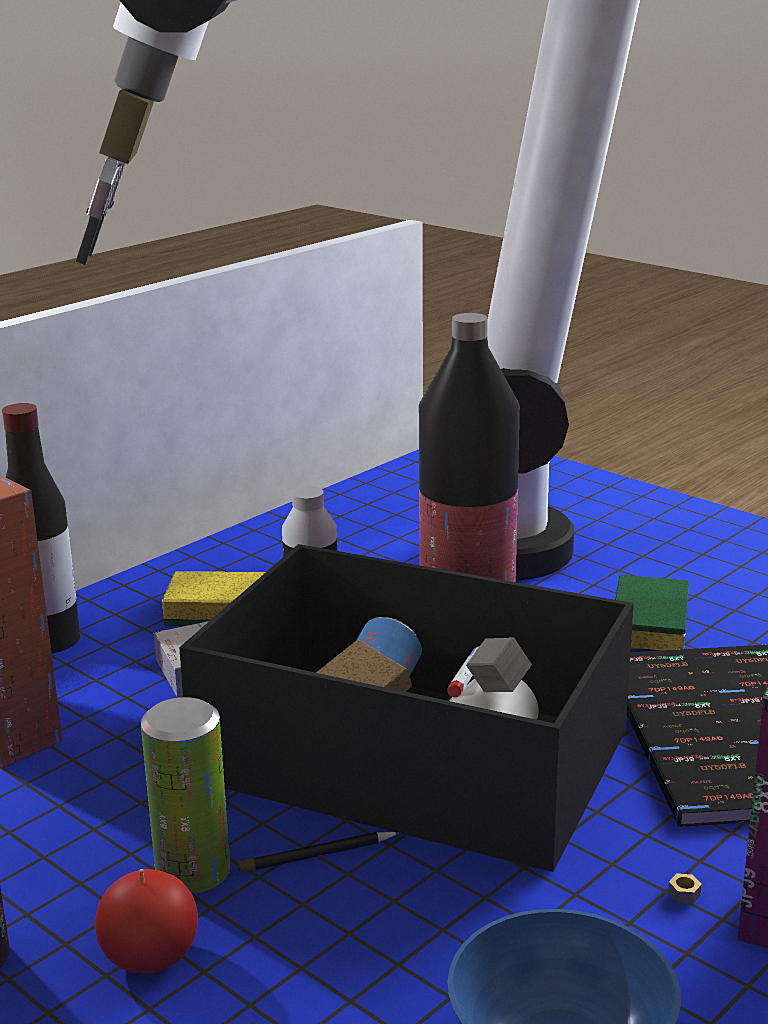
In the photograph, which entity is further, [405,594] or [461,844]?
[405,594]

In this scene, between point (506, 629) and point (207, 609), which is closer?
point (506, 629)

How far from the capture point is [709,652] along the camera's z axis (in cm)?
126.8

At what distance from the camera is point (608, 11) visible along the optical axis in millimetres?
1239

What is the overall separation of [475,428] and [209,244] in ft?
17.751

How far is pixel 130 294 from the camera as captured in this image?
149.2 centimetres

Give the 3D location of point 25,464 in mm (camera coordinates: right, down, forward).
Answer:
(-317, -42, 1249)

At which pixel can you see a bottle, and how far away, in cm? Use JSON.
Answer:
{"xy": [469, 460], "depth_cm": 120.3}

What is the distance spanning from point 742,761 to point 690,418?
3.199 metres

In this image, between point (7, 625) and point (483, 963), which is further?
point (7, 625)

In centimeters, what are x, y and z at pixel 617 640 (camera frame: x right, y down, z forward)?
(18.1, 9.9, 109.1)

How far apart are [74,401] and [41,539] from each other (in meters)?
0.250

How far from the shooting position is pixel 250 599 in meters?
1.158

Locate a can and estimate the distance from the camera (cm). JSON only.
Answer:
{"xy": [186, 792], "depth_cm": 95.1}

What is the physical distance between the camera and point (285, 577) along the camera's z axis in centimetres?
121.3

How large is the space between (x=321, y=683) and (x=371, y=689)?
0.040 meters

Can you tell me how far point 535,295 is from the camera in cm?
134.2

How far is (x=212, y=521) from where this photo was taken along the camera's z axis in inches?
65.55

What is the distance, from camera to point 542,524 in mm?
1457
